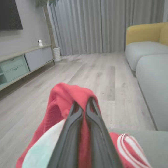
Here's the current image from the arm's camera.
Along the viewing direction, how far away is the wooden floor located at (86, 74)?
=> About 2.04 m.
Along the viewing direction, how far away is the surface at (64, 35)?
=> About 3.62 m.
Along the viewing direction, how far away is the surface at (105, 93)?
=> About 1.37 m.
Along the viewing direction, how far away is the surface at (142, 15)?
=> About 2.96 m.
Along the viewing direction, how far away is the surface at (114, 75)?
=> About 1.82 m.
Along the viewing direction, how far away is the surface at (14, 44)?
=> About 2.11 m.
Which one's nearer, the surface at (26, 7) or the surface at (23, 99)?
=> The surface at (23, 99).
